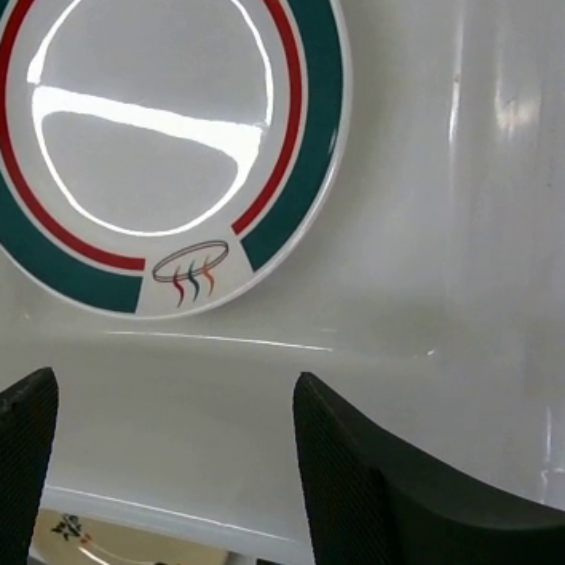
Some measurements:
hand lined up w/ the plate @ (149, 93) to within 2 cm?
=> No.
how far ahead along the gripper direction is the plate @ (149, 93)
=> ~187 mm.
